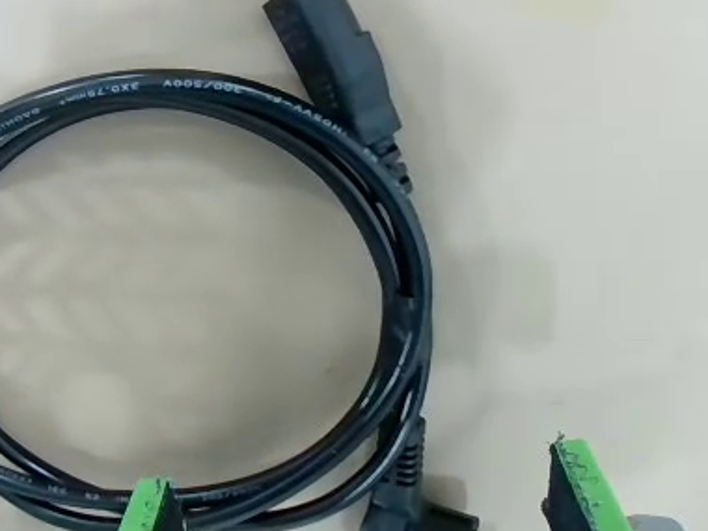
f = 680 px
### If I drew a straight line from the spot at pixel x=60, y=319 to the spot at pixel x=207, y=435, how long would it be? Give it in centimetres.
5.7

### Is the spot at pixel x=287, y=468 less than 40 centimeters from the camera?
Yes

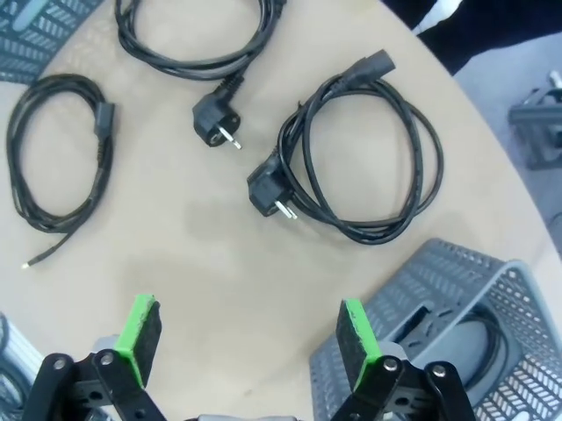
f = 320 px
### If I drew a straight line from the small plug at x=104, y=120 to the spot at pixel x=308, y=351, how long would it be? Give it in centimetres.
31.1

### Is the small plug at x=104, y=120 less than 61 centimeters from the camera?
Yes

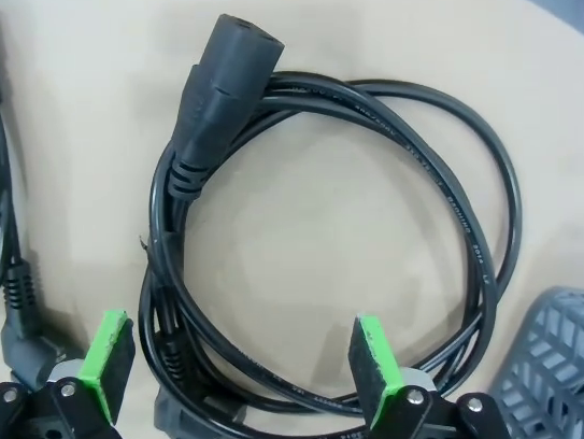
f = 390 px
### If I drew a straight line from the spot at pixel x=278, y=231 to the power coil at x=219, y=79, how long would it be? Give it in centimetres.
6.8

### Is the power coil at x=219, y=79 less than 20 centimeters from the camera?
Yes

